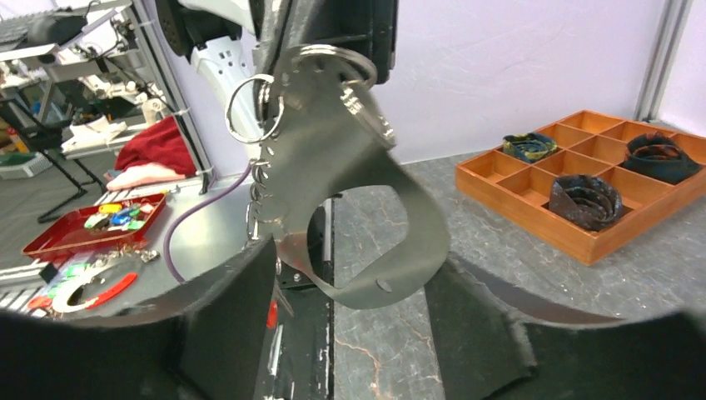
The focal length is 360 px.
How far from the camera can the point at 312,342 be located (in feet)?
1.435

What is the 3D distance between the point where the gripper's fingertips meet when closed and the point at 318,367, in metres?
0.312

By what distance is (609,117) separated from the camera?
0.691 meters

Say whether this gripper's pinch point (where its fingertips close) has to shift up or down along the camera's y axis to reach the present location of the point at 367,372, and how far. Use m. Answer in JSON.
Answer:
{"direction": "down", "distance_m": 0.172}

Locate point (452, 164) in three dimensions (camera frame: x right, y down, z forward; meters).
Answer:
(0.208, -0.075, 0.740)

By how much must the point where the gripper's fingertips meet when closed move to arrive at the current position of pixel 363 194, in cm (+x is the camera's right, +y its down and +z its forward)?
(2.5, -3.0, 55.5)

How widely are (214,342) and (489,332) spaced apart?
6.1 centimetres

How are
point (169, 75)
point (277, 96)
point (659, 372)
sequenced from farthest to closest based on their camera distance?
point (169, 75) > point (277, 96) > point (659, 372)

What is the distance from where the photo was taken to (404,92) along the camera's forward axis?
2.536ft

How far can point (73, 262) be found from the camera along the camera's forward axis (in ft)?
2.162

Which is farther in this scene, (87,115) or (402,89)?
(87,115)

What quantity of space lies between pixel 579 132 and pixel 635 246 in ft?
0.893

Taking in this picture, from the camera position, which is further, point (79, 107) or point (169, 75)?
point (79, 107)

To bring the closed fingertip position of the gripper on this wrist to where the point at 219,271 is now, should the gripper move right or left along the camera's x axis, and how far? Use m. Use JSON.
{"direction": "left", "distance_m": 0.036}

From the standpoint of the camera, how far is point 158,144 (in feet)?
3.037

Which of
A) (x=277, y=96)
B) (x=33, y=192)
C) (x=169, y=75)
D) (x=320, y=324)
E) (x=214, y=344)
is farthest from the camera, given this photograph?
(x=33, y=192)

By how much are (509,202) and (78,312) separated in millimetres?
687

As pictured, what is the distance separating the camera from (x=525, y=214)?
1.739ft

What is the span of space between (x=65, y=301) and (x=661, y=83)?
1.206 meters

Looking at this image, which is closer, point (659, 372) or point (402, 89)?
point (659, 372)

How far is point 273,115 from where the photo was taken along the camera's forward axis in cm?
12.0

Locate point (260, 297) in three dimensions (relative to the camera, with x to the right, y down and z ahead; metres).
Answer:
(-0.031, 0.033, 0.122)

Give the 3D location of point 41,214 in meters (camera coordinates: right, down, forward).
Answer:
(-2.073, 0.089, 2.384)

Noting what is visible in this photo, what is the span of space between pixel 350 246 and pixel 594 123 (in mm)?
560

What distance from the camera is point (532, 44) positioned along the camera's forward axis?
728mm

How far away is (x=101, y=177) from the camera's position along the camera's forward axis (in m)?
2.678

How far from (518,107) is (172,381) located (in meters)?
0.874
